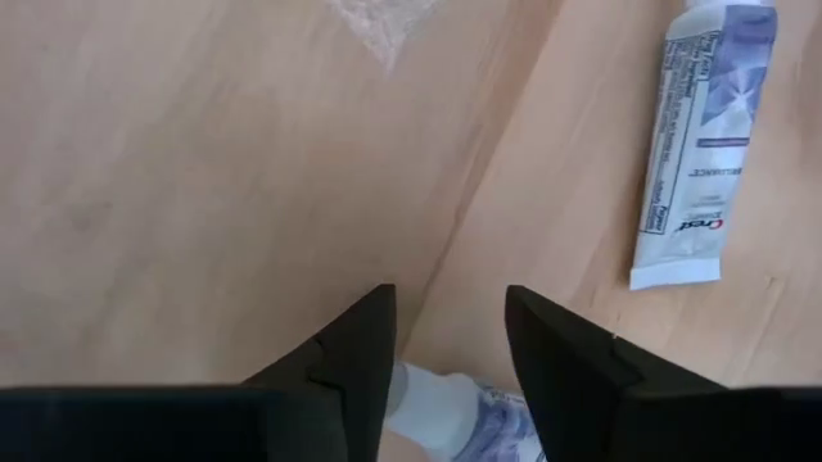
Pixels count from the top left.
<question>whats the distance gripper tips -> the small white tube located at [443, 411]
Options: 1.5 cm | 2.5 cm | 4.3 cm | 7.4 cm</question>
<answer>2.5 cm</answer>
